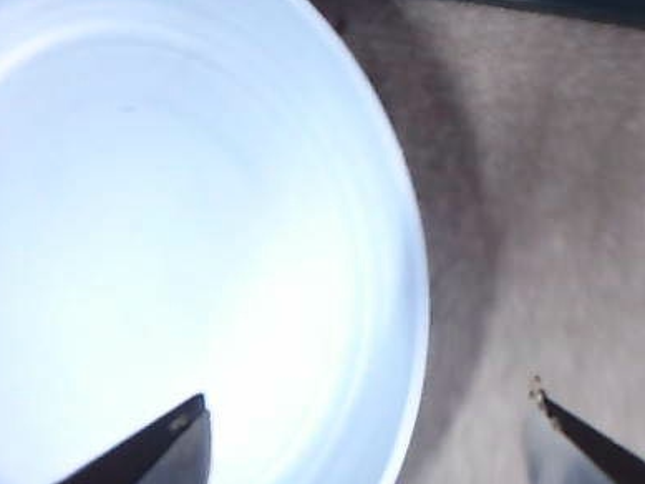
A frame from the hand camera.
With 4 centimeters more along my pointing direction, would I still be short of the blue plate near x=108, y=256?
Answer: yes
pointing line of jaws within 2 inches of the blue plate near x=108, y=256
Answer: no
